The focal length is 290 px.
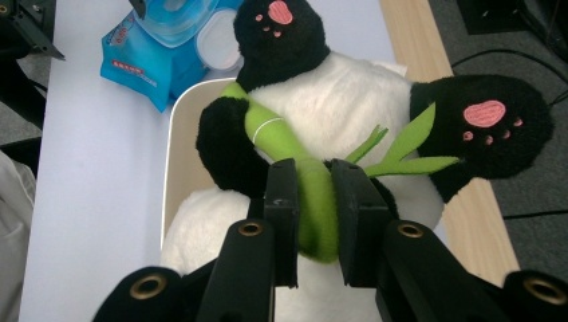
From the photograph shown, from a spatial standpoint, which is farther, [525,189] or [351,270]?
[525,189]

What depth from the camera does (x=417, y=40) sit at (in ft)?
1.534

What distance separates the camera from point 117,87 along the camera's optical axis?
41.4 cm

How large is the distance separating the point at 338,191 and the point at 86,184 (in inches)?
15.43

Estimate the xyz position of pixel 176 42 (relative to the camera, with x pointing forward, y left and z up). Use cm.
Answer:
(35.1, 13.1, 14.4)

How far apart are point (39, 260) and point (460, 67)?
1.475m

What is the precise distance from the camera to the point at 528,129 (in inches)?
4.74

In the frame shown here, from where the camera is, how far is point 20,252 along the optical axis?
16.34 inches

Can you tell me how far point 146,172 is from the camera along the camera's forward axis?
37.8cm

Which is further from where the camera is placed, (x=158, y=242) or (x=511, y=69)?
(x=511, y=69)

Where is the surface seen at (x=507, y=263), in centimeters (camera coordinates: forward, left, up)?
(37.1, -28.7, -13.2)

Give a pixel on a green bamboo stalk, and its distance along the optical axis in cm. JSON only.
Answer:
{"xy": [268, 134], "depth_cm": 14.7}

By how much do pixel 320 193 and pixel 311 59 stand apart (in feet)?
0.307

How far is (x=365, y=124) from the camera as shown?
14.9 cm

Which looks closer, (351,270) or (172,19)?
(351,270)

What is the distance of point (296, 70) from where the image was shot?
0.160 m

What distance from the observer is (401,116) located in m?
0.152
